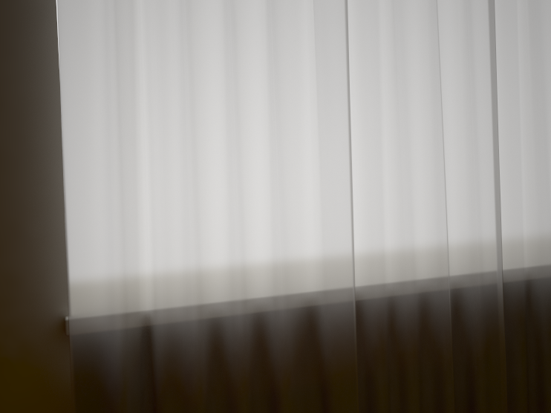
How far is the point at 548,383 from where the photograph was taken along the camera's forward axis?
1927 mm

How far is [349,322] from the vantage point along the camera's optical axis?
1688 millimetres

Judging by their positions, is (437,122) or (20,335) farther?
(437,122)

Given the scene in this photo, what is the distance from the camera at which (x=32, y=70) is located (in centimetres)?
149

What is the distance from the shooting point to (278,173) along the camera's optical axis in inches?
62.7

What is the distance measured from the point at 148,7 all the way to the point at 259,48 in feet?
0.95

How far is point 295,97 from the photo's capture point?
1.64m

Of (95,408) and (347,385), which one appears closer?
(95,408)

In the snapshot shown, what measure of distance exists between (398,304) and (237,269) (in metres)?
0.47

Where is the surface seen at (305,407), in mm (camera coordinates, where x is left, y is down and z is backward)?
(-75, 508, -1709)

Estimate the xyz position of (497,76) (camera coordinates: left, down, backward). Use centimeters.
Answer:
(-62, -37, -186)

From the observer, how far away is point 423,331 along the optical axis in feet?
5.95

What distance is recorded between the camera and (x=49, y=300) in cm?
154

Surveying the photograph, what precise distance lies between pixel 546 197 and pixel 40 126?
137 centimetres

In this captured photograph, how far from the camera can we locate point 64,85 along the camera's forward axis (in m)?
1.44

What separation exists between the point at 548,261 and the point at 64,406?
4.42 feet

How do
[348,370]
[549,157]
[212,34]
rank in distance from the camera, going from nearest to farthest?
[212,34]
[348,370]
[549,157]

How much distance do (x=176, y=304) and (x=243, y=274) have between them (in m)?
0.17

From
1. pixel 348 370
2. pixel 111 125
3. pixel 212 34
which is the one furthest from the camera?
pixel 348 370

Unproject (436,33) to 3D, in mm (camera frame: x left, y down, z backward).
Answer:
(-423, -457, -1721)

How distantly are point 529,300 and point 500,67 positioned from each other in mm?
669

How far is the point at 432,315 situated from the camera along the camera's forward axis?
181cm

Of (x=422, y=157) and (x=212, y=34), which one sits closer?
(x=212, y=34)
